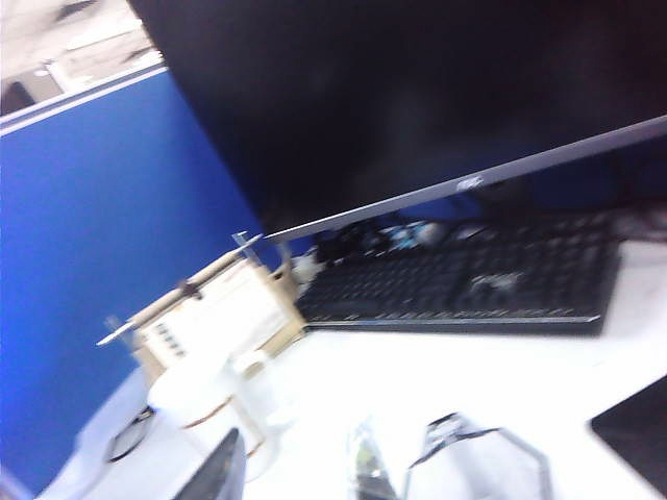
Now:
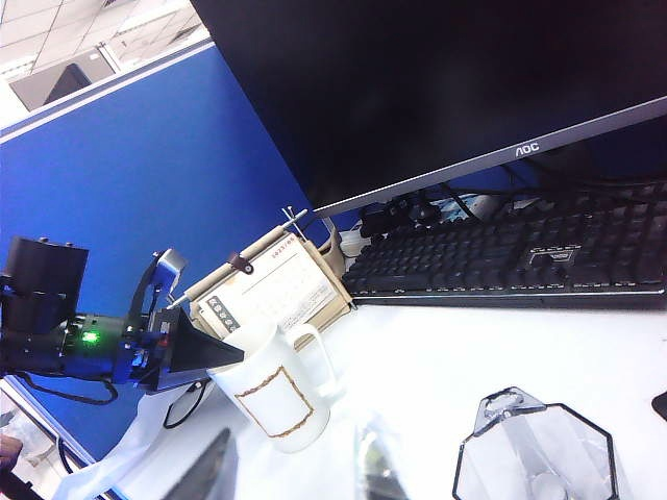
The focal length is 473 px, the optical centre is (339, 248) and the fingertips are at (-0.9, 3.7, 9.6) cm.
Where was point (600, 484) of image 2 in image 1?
out of view
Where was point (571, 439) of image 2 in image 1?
[512, 463]
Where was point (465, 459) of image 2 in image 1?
[412, 485]
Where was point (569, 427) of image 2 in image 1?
[509, 452]
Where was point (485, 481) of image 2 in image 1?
out of view
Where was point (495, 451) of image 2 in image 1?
[441, 476]
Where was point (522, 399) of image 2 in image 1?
[465, 424]
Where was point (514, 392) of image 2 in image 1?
[457, 417]
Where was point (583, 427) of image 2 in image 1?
[519, 451]
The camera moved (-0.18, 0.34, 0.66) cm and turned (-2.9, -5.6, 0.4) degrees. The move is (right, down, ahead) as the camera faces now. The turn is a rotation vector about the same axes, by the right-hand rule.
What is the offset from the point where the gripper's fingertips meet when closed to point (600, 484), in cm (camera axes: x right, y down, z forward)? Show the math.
Match in image 1: out of view, so can't triangulate
Depth by eye ≈ 22.7 cm
Right of the camera = (x − centre x) × depth / focal length = (600 − 339) × 22.7 / 473 = 12.5 cm
Down from the camera = (y − centre y) × depth / focal length = (484 − 248) × 22.7 / 473 = 11.3 cm
From the fingertips = (right, down, depth) − fingertips = (12.5, 11.3, 22.7) − (-0.9, 3.7, 9.6) = (13.4, 7.6, 13.1) cm
Between the fingers? no
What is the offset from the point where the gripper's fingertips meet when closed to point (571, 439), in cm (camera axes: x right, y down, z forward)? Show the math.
Match in image 1: (512, 463)
Lens distortion: small, but the parallax is too slight for a reliable depth
Depth by eye ≈ 25.6 cm
Right of the camera = (x − centre x) × depth / focal length = (571 − 339) × 25.6 / 473 = 12.6 cm
Down from the camera = (y − centre y) × depth / focal length = (439 − 248) × 25.6 / 473 = 10.3 cm
From the fingertips = (right, down, depth) − fingertips = (12.6, 10.3, 25.6) − (-0.9, 3.7, 9.6) = (13.5, 6.6, 16.0) cm
Between the fingers? no
